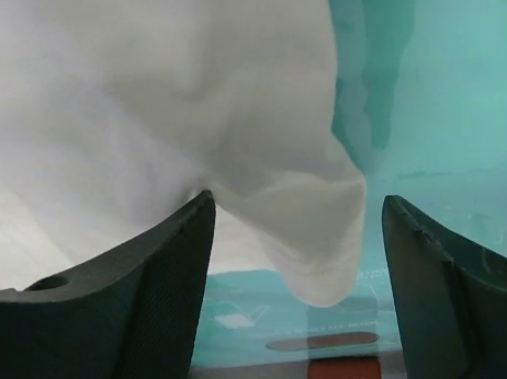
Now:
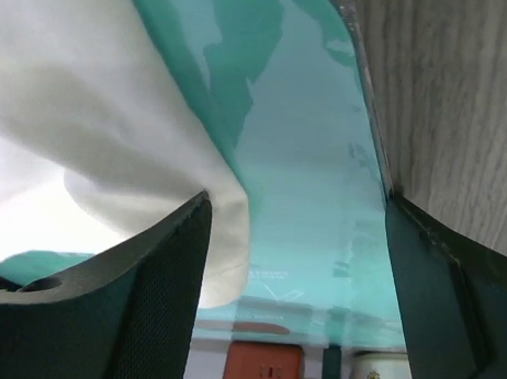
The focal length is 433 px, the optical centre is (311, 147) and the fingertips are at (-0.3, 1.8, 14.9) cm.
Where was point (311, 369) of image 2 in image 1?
out of view
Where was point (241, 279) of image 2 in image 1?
[349, 278]
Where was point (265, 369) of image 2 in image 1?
out of view
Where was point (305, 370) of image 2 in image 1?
out of view
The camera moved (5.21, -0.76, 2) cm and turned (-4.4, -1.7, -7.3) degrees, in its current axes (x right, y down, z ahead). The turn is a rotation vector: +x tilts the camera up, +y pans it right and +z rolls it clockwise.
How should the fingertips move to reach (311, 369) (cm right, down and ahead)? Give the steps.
Same point in image 1: out of view, so can't triangulate
Depth: about 34.5 cm
Right of the camera: about 0.0 cm
Down from the camera: about 18.0 cm
Offset = (right, down, depth) - fingertips = (0.0, 18.0, 34.5) - (-0.3, 1.8, 14.9) = (0.3, 16.2, 19.6) cm
If I closed now, would that point be between the fingertips? no
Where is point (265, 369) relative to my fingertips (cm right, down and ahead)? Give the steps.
Same point in image 1: out of view, so can't triangulate
Depth: about 32.3 cm
Right of the camera: about -3.5 cm
Down from the camera: about 16.8 cm
Offset = (right, down, depth) - fingertips = (-3.5, 16.8, 32.3) - (-0.3, 1.8, 14.9) = (-3.2, 15.0, 17.4) cm
If I closed now, would that point be between the fingertips? no
